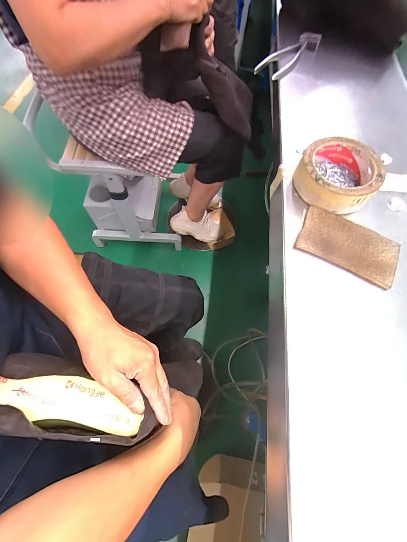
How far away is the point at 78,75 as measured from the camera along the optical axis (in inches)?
20.96

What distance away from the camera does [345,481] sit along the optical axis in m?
0.221

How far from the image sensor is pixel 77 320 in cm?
29.3

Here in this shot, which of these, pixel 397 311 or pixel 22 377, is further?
pixel 22 377

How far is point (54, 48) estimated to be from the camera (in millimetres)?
394

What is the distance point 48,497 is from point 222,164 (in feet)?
2.496

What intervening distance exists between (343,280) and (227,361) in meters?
0.697

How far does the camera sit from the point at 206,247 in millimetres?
1088

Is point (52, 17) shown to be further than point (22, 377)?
Yes

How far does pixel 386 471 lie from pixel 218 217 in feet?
3.246

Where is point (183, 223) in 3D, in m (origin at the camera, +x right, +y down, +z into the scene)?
(-0.084, -0.199, 0.969)

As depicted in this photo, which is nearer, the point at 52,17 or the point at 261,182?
the point at 52,17

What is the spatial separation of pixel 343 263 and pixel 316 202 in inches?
3.33

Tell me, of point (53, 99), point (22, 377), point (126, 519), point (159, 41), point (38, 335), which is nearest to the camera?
point (126, 519)

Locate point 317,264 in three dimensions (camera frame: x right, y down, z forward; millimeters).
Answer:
(142, -8, 291)

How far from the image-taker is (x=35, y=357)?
314 mm

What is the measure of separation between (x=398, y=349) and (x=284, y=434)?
8.16 inches

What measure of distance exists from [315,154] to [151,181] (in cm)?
79.4

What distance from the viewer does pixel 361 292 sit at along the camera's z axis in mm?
271

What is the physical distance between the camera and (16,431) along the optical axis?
27.6cm

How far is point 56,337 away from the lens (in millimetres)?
379

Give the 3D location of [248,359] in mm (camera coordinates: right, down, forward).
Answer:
(172, 338, 885)

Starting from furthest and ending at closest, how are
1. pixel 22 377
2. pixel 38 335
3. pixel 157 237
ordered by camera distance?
pixel 157 237 > pixel 38 335 > pixel 22 377
